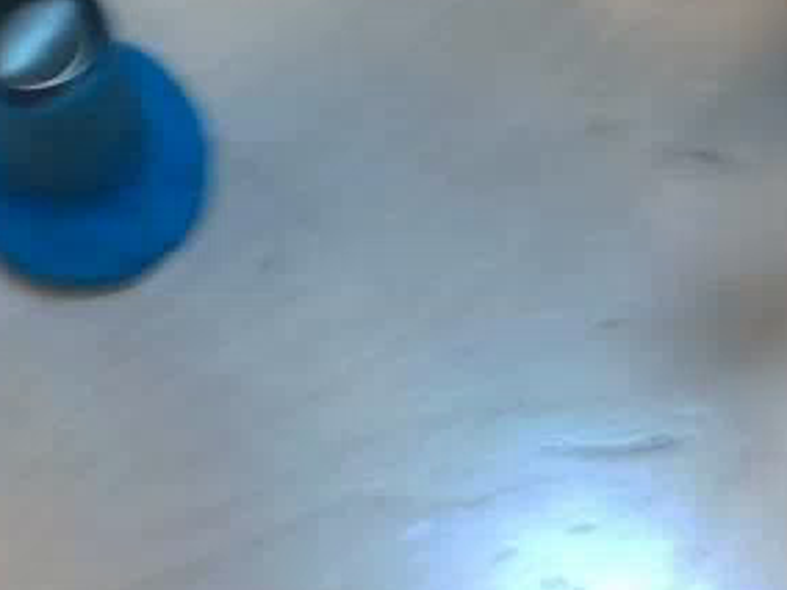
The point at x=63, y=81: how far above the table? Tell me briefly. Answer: Its height is 6.9 centimetres.
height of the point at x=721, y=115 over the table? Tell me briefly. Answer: It's 0.0 centimetres up.
